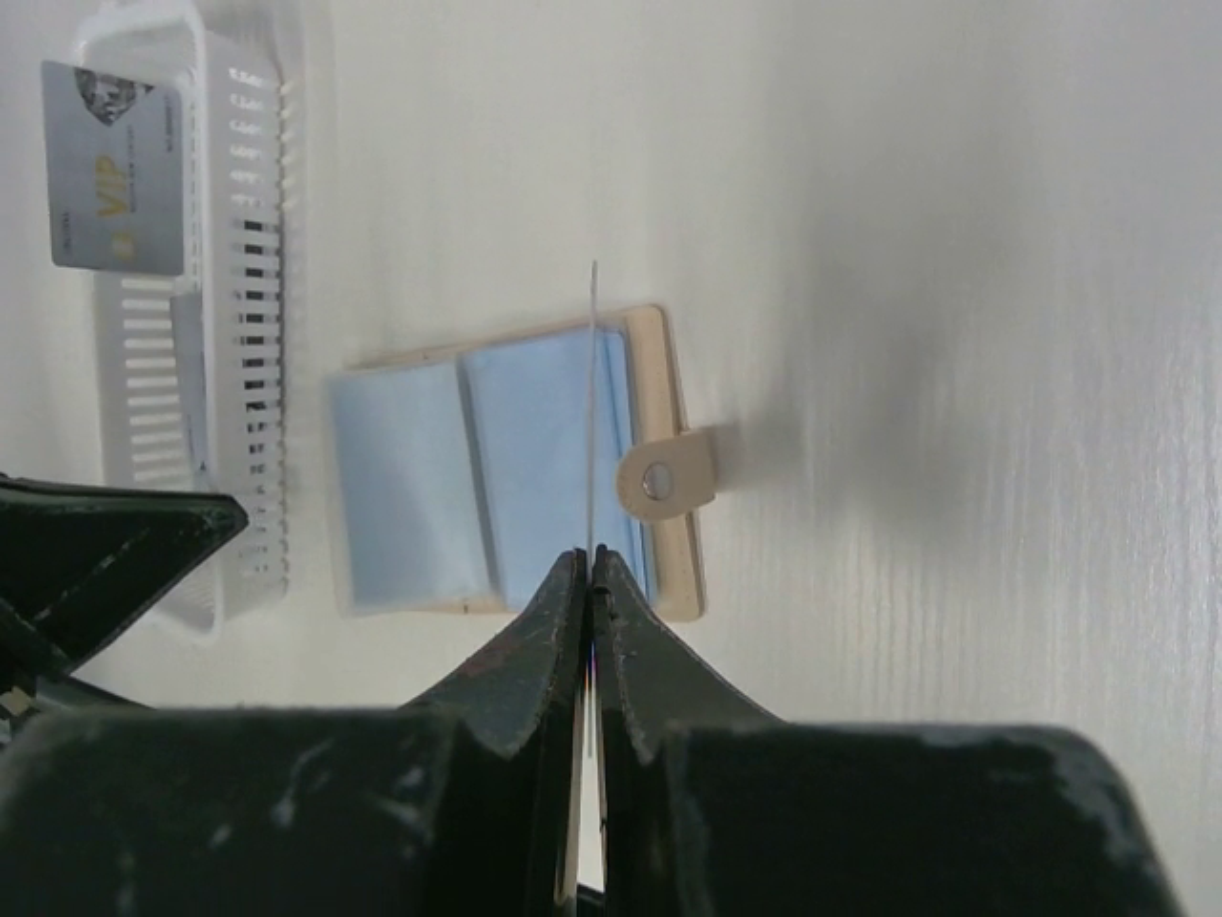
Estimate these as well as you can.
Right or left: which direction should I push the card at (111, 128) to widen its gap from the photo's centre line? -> Left.
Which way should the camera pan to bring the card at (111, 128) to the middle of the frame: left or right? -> Left.
